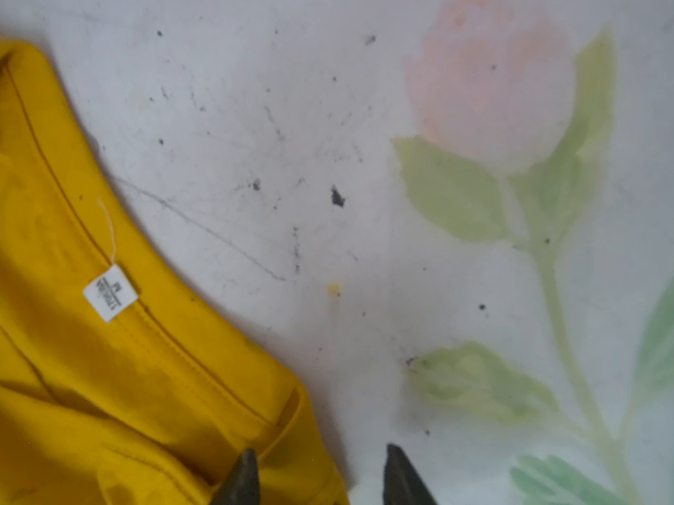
The gripper is lined up with the small white neck label near column 108, row 292 once it moves 7.0 cm left and 3.1 cm up.
Seen from the wrist camera, the mustard-yellow t-shirt near column 48, row 429 is offset from the fingertips by 9.8 cm left.
Depth-wise, along the approach, the mustard-yellow t-shirt near column 48, row 429 lies in front of the fingers by 2.5 cm.
